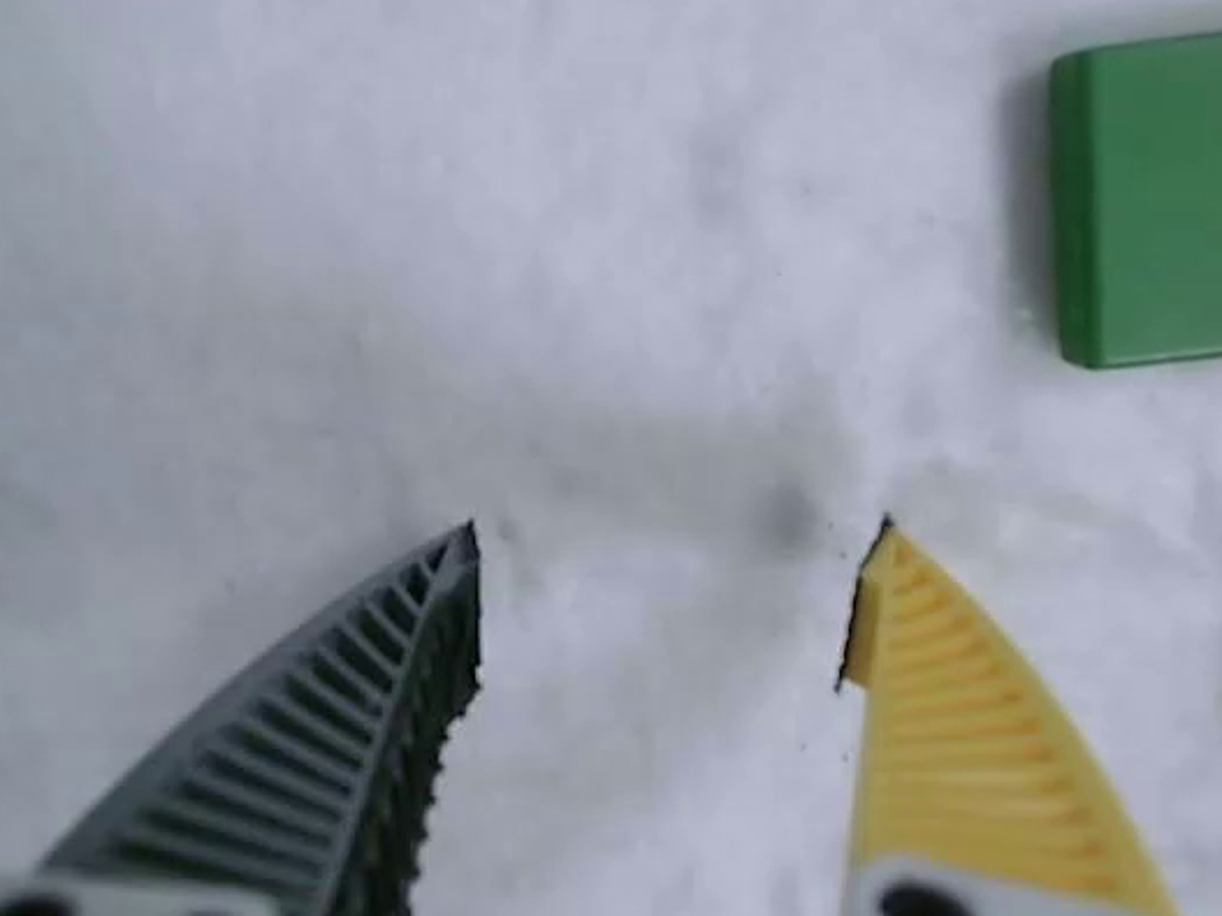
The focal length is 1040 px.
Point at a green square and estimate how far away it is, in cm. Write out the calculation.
Pixel: (1167, 195)
Opposite edges: (1165, 38), (1165, 360)
Size in pixels = 360 - 38 = 322 px
True size ~ 3.5 cm
Distance = focal length * true size / size in pixels = 1040 * 3.5 / 322 = 11.3 cm
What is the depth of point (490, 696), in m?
0.139
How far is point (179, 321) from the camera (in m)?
0.131
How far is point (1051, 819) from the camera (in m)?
0.089
